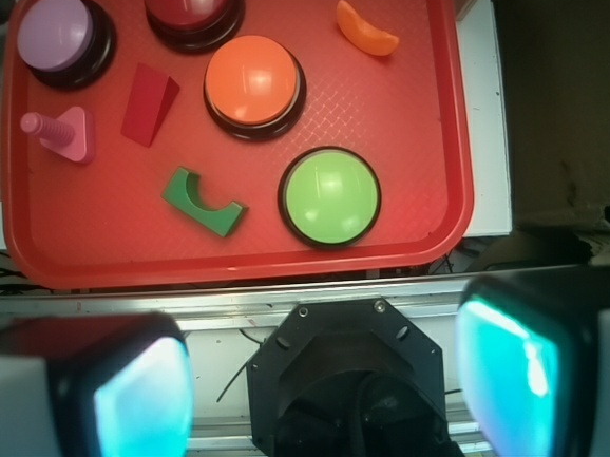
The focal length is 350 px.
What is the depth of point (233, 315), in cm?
30.6
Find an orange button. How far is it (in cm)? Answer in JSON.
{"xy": [254, 87], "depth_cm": 28.0}
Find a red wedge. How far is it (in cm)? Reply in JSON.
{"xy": [146, 106], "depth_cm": 30.8}
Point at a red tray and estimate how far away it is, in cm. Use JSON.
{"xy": [422, 215], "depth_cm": 31.5}
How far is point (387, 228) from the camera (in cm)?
31.3
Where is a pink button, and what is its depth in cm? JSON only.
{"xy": [62, 37], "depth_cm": 27.9}
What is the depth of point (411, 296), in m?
0.305
